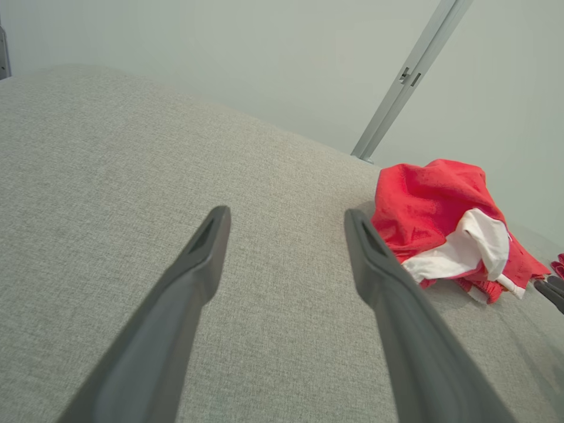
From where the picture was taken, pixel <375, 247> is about 8.8 centimeters away.
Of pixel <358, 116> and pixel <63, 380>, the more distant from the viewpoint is pixel <358, 116>.
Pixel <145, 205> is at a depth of 23.7 centimeters.
